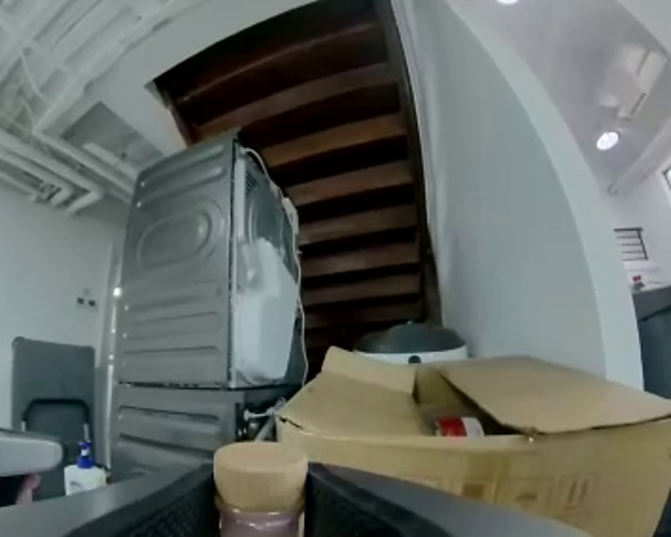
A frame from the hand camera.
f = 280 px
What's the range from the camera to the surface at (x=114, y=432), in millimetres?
642

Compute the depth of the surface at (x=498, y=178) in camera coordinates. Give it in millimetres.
924

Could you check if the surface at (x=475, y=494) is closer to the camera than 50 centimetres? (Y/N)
Y

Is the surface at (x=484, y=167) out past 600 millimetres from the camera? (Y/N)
Y

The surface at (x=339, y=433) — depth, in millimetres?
308

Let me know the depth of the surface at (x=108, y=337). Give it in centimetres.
186.9

